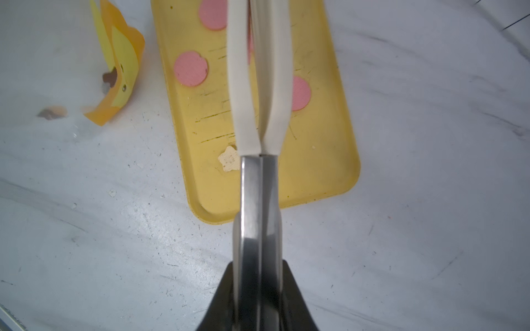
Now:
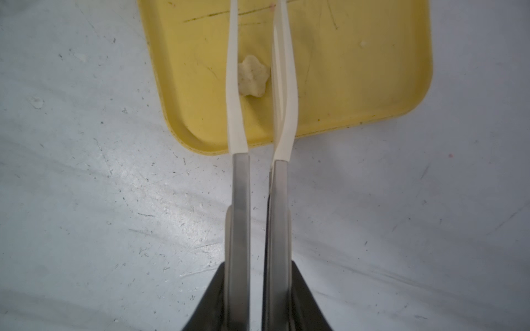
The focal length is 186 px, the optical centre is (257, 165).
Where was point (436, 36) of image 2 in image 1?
[365, 137]
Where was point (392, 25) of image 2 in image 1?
[333, 133]
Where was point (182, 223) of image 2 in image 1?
[196, 271]
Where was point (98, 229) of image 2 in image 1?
[140, 275]
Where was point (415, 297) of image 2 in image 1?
out of view
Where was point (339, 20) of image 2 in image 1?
[297, 134]
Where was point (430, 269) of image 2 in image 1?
[388, 309]
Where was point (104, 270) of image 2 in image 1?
[141, 306]
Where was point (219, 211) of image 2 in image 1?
[222, 261]
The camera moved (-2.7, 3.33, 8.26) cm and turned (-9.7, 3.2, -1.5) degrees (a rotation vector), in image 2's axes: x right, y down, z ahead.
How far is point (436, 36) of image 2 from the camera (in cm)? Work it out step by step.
In image 1: (365, 137)
Lens distortion: small, but non-square pixels can throw off triangulation
Depth by eye ~ 16.5 cm
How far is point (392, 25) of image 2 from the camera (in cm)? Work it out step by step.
In image 1: (333, 133)
Lens distortion: small, but non-square pixels can throw off triangulation
Depth by eye ~ 15.7 cm
